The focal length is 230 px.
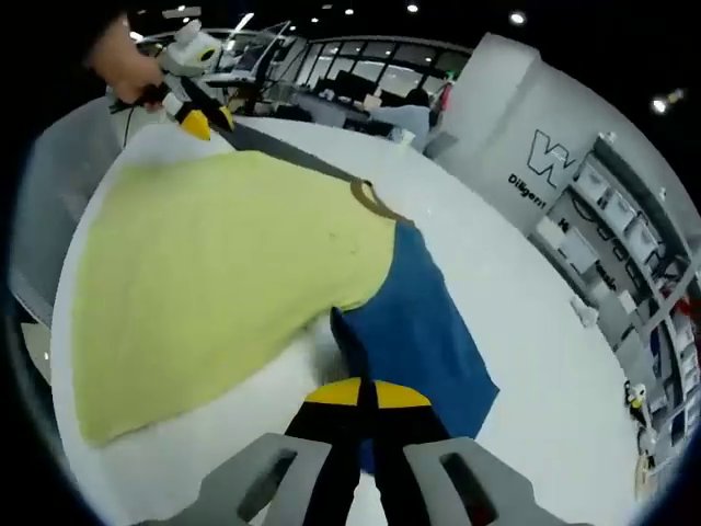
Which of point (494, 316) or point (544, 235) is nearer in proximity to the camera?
point (494, 316)

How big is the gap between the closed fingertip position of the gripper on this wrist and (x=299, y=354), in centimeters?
6.0

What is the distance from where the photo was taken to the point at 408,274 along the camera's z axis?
257 millimetres

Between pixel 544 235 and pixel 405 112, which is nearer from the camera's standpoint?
pixel 544 235

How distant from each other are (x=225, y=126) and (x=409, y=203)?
1.177ft

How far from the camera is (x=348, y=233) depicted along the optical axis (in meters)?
0.270

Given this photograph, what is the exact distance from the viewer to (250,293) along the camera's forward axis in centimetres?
16.8

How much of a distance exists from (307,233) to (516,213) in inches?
101.61

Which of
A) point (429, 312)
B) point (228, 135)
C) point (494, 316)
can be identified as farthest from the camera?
point (228, 135)

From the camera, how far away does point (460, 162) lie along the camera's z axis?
220.9 centimetres

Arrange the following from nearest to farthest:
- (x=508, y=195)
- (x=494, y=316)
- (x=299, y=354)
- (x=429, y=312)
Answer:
(x=299, y=354) < (x=429, y=312) < (x=494, y=316) < (x=508, y=195)

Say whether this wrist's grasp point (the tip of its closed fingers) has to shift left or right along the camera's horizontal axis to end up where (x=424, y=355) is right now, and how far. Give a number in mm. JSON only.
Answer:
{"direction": "right", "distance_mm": 41}

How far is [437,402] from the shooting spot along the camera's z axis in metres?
0.158

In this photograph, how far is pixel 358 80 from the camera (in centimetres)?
215.2

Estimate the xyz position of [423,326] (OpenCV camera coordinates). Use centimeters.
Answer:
(5.6, 4.9, 21.1)

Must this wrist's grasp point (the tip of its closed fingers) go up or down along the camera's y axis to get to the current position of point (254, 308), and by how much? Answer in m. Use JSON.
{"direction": "up", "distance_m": 0.029}

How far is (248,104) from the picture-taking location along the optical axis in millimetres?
689

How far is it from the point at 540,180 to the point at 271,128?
2526mm

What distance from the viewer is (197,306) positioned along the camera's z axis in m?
0.139

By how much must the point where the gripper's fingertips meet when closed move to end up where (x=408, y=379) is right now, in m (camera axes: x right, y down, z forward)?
(0.023, 0.026, 0.036)

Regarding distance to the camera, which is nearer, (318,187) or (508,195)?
(318,187)

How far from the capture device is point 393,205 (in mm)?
392

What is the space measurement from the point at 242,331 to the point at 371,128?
8.075 ft

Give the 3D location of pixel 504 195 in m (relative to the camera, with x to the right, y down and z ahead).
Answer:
(1.549, -0.867, 2.114)

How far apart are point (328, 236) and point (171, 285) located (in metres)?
0.170

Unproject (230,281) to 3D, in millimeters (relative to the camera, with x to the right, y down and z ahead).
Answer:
(-108, 6, 167)

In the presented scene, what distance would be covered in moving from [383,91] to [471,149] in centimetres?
237.2
